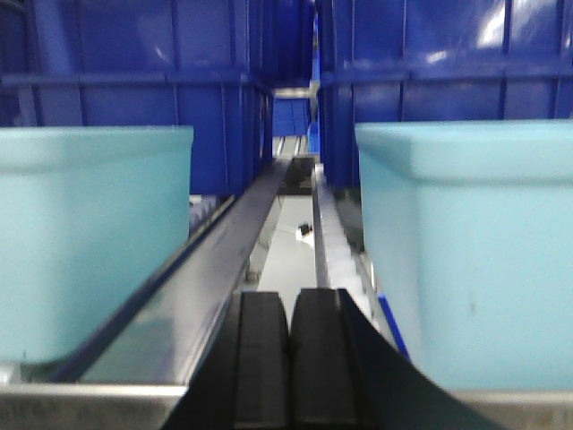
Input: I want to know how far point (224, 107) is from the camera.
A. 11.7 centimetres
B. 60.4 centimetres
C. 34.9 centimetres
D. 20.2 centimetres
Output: B
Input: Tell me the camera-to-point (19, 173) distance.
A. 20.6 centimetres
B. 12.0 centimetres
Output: A
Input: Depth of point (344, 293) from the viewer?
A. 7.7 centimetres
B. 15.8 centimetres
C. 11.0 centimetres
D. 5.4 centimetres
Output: C
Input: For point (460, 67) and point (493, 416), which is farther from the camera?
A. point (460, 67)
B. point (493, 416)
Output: A
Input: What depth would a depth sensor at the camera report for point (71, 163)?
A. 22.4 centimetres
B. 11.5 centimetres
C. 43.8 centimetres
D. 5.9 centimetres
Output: A
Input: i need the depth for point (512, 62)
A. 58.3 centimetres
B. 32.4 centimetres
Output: A
